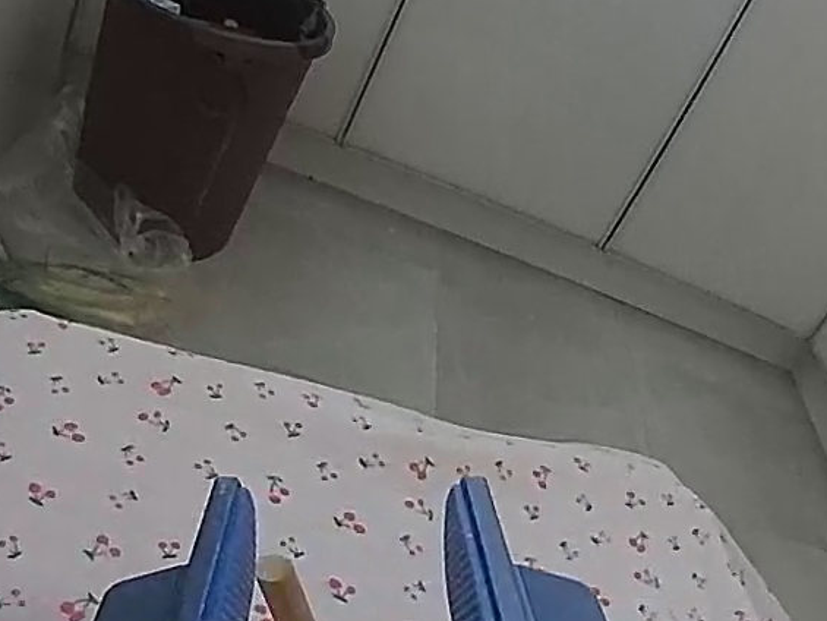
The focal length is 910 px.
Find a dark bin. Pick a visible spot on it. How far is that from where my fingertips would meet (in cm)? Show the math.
Where the fingertips would meet: pixel (355, 520), depth: about 13.1 cm
Dark bin: pixel (196, 85), depth: about 87.3 cm
Forward = object depth - fingertip depth = 87.3 - 13.1 = 74.2 cm
Right of the fingertips: about -15.8 cm
Down from the fingertips: about -23.2 cm
Total distance = sqrt(forward^2 + right^2 + down^2) = sqrt(74.2^2 + (-15.8)^2 + (-23.2)^2) = 79.3 cm
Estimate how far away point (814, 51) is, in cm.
107.2
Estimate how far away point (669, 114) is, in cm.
115.0
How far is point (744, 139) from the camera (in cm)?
115.7
